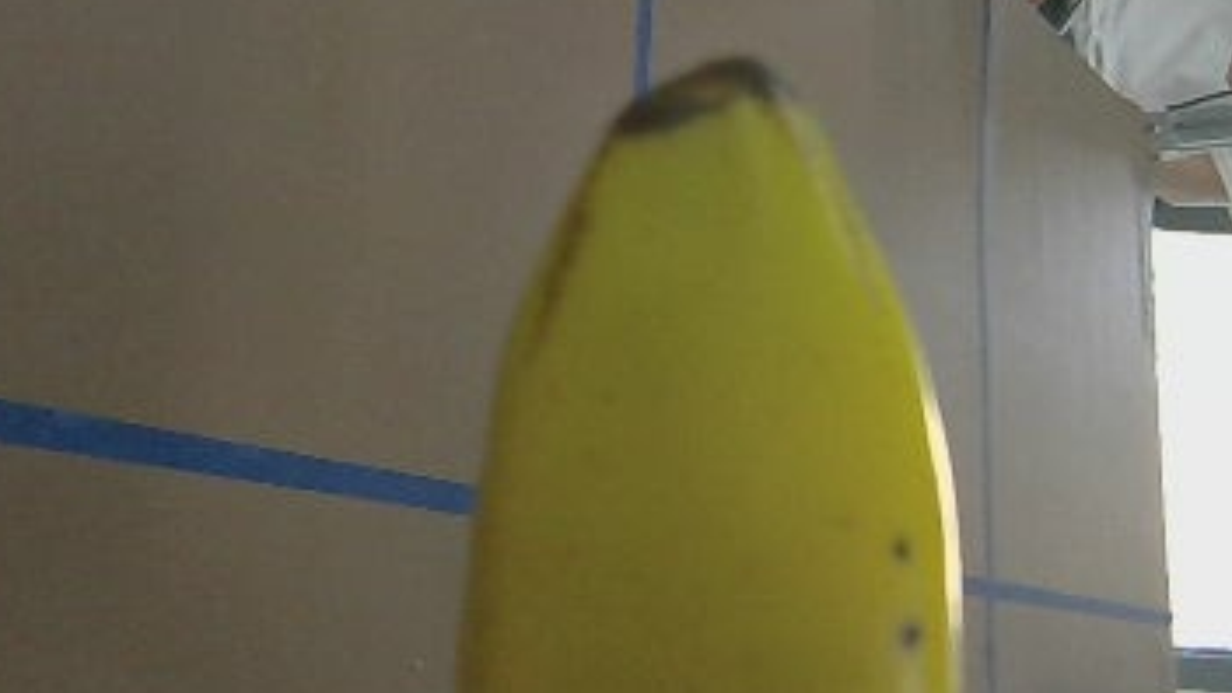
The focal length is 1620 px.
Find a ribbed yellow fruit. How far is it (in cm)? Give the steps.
Position in the image: (719, 589)
Endpoints: (481, 509), (950, 509)
Span in the image = 950 − 481 = 469 px
Physical span ≈ 3.3 cm
Depth = focal length × physical span / span in the image = 1620 × 3.3 / 469 = 11.4 cm
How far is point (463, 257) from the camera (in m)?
0.50
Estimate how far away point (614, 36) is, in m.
0.58
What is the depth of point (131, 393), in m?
0.40
